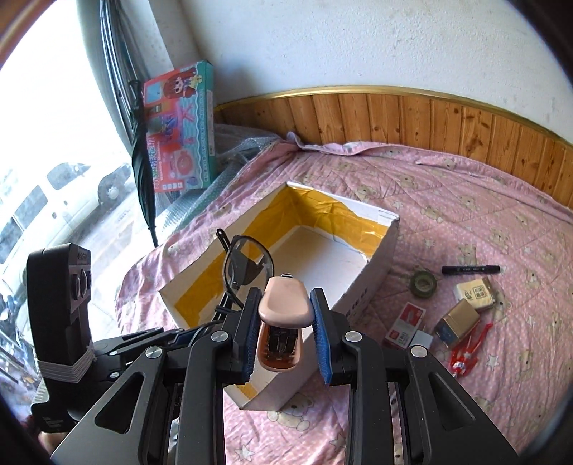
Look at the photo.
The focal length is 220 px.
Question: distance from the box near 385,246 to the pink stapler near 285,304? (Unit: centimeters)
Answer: 21.1 centimetres

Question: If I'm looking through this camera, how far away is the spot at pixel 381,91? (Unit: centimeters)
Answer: 45.7 centimetres

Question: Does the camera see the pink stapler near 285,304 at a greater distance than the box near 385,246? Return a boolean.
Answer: False

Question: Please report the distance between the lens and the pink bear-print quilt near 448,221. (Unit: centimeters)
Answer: 36.9 centimetres

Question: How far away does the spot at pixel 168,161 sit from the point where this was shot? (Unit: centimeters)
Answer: 70.8 centimetres

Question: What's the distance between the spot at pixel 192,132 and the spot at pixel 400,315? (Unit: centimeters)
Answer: 78.4 centimetres

